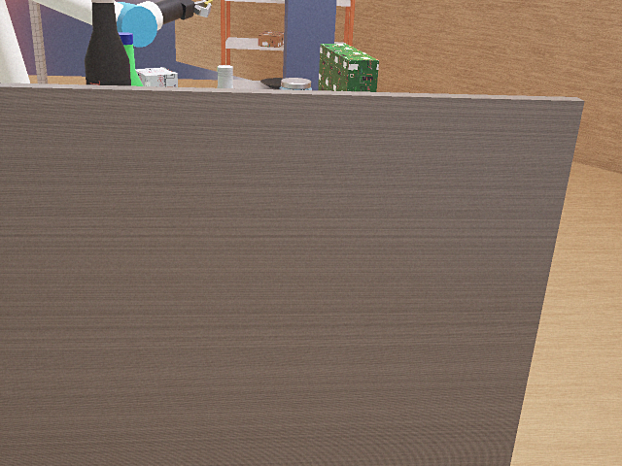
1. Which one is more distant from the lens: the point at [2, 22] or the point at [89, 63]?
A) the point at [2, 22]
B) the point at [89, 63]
A
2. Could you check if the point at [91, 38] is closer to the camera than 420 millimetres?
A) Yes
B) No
B
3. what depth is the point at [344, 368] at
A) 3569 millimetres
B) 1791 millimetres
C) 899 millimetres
C
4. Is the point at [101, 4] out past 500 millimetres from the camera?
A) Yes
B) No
A
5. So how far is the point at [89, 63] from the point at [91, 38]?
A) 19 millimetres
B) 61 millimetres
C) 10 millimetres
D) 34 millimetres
D
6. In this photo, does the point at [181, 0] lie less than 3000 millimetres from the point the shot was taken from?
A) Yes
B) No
A
